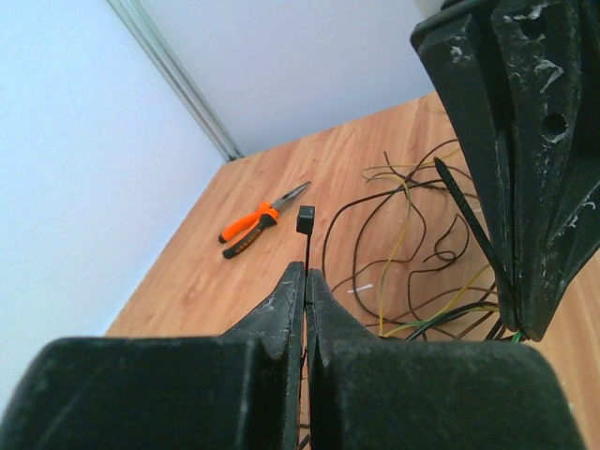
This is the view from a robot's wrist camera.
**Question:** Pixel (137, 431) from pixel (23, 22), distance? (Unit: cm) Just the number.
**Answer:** 72.8

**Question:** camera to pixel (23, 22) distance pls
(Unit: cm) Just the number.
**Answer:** 54.0

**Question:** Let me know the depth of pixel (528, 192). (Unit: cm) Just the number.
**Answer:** 13.1

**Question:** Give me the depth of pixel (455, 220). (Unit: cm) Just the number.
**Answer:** 36.3

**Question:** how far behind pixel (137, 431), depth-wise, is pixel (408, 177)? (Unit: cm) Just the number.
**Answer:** 42.2

